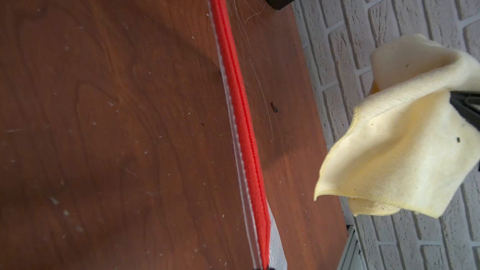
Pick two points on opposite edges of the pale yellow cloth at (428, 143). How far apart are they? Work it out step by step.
True size ≈ 12.3 cm
Endpoints: (354, 110), (475, 164)
Size in the image = √((475 − 354)² + (164 − 110)²) = 133 px
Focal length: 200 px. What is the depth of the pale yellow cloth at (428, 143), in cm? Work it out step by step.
Distance = focal length × true size / size in the image = 200 × 12.3 / 133 = 18.5 cm
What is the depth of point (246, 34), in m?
0.28
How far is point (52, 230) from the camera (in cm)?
10.2
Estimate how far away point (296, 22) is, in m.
0.49
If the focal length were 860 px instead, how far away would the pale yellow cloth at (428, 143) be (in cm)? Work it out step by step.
Distance = focal length × true size / size in the image = 860 × 12.3 / 133 = 79.5 cm
